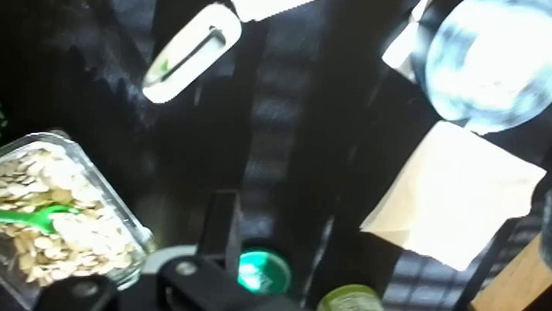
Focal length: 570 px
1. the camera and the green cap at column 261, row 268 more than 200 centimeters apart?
No.
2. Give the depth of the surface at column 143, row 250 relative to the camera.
56.2 centimeters.
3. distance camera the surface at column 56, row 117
55.2 centimeters.
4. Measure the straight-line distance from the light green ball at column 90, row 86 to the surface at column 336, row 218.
No light green ball in view, so I can't say.
